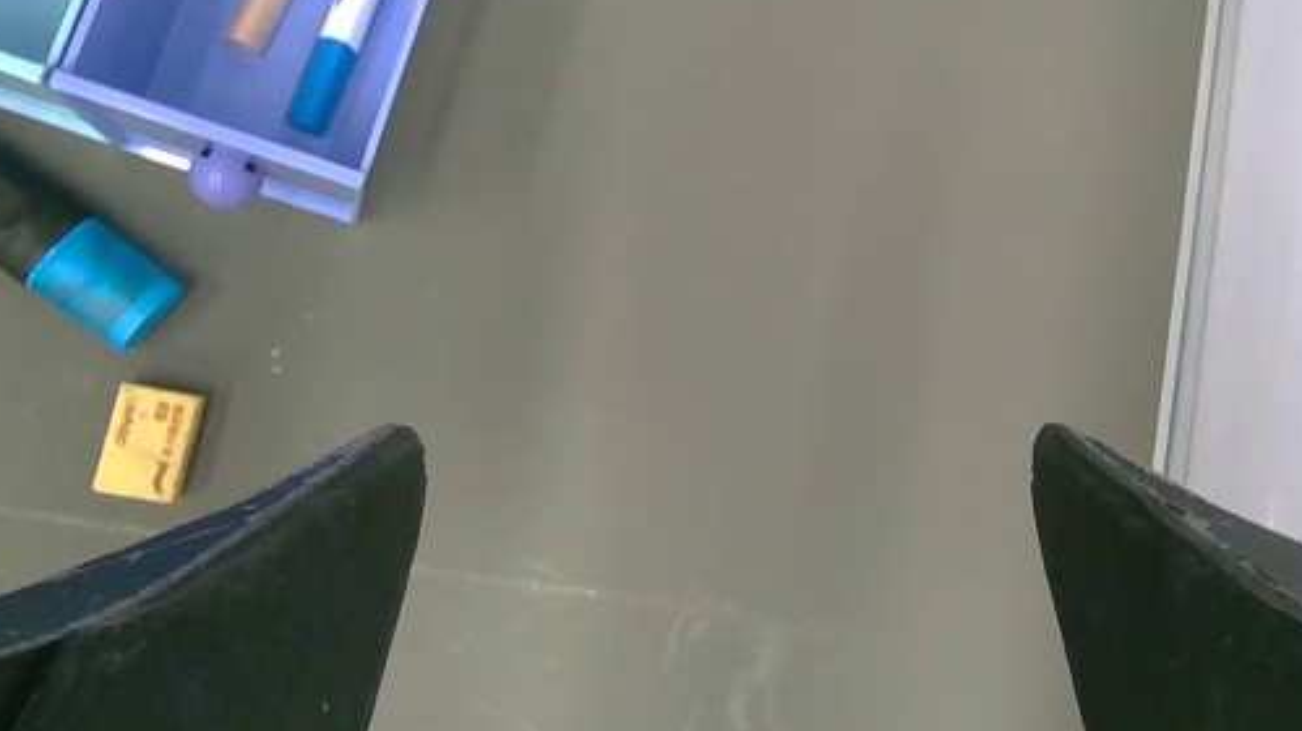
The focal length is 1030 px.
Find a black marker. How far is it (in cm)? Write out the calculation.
Position in the image: (11, 212)
Edges: (3, 270), (63, 191)
Apparent size = sqrt((63 - 3)^2 + (270 - 191)^2) = 99 px
Physical size ≈ 2.8 cm
Distance = focal length * physical size / apparent size = 1030 * 2.8 / 99 = 29.1 cm
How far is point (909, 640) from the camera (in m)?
0.39
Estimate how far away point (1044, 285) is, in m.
0.42
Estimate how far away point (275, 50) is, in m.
0.33
